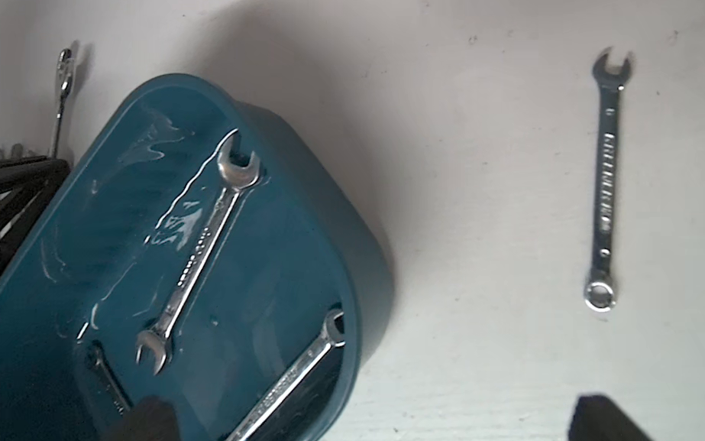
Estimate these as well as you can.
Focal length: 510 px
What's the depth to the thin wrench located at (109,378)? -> 34.9 cm
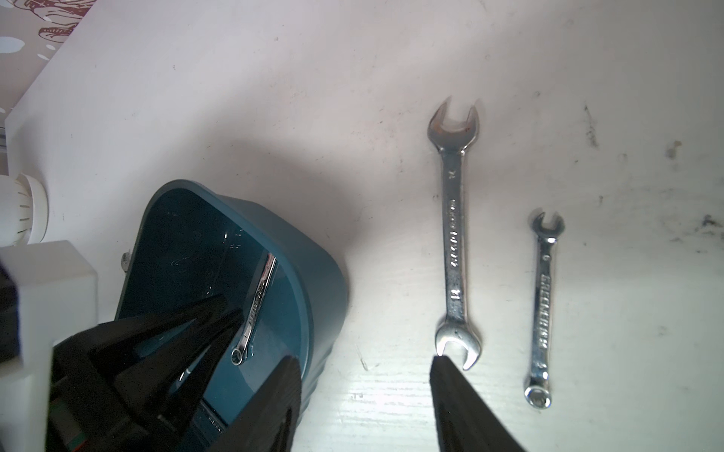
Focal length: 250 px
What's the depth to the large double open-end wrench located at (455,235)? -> 15.6 cm
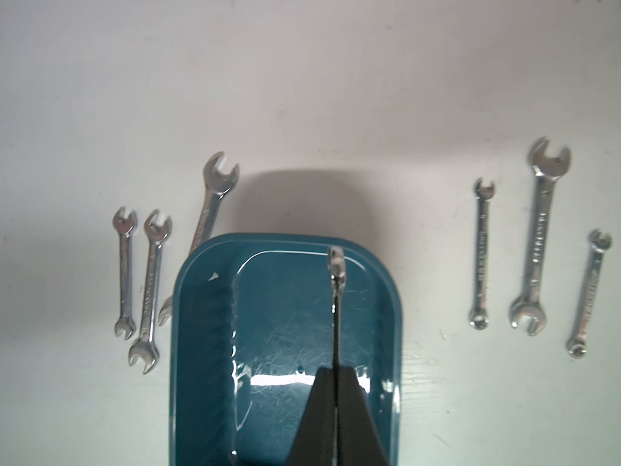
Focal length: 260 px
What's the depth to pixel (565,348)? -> 20.4 cm
